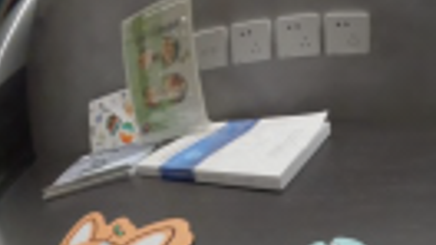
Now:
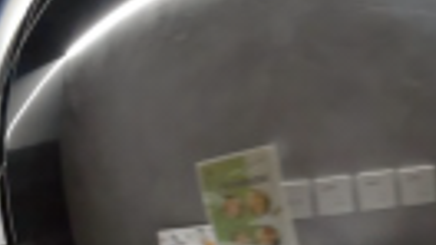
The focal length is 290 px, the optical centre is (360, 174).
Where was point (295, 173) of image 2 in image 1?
[212, 20]
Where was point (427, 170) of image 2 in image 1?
[359, 18]
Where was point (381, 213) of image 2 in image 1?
[301, 63]
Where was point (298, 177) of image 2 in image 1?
[215, 24]
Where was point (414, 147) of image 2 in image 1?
out of view
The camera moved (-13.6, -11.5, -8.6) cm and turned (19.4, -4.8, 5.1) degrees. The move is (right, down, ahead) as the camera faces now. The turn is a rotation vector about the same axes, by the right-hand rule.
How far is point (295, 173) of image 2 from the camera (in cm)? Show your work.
Match in image 1: (212, 20)
Lens distortion: too large to triangulate
Depth by eye ≈ 69.7 cm
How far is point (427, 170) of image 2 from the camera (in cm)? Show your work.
Match in image 1: (359, 18)
Lens distortion: too large to triangulate
Depth by eye ≈ 69.1 cm
